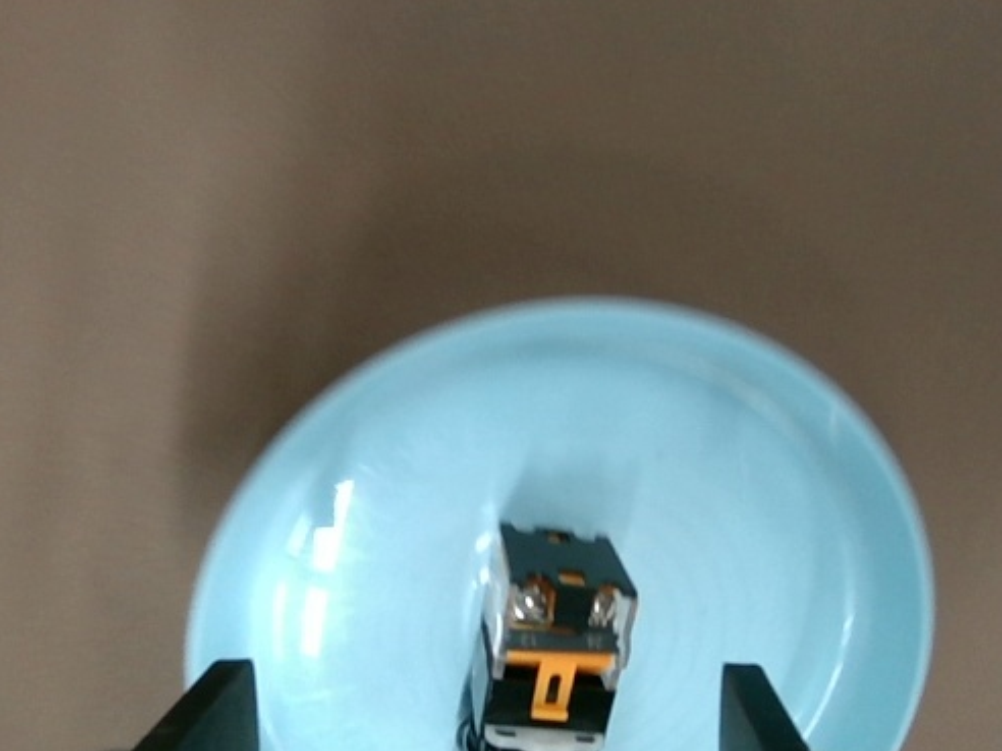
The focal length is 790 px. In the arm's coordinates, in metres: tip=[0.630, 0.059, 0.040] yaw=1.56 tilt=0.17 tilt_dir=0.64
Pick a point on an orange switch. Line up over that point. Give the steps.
Orange switch: pixel (550, 695)
Spot straight below the gripper: (489, 692)
Offset right in the picture ≈ 0.013 m
Offset up in the picture ≈ -0.002 m
Picture right, in the arm's axes = (cos(yaw), sin(yaw)) = (cos(1.56), sin(1.56)) = (0.011, 1.000)
Picture up, in the arm's axes = (-sin(yaw), cos(yaw)) = (-1.000, 0.011)
Move = offset right × picture right + offset up × picture up = 0.013 × (0.011, 1.000) + (-0.002) × (-1.000, 0.011) = (0.002, 0.013) m
New position = tip + move = (0.630, 0.059) + (0.002, 0.013) = (0.632, 0.072) m
Distance to move = √(0.002² + 0.013²) = 0.013 m
Lined up before the move (within 0.02 m)? 0.013 < 0.02, so yes
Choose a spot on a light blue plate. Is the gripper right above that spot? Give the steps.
Light blue plate: pixel (738, 465)
Spot straight below the gripper: (489, 692)
Offset right in the picture ≈ 0.064 m
Offset up in the picture ≈ 0.040 m
Picture right, in the arm's axes = (cos(yaw), sin(yaw)) = (cos(1.56), sin(1.56)) = (0.011, 1.000)
Picture up, in the arm's axes = (-sin(yaw), cos(yaw)) = (-1.000, 0.011)
Move = offset right × picture right + offset up × picture up = 0.064 × (0.011, 1.000) + 0.040 × (-1.000, 0.011) = (-0.039, 0.064) m
New position = tip + move = (0.630, 0.059) + (-0.039, 0.064) = (0.591, 0.123) m
Distance to move = √((-0.039)² + 0.064²) = 0.075 m
Lined up (within 0.02 m)? 0.075 ≥ 0.02, so no
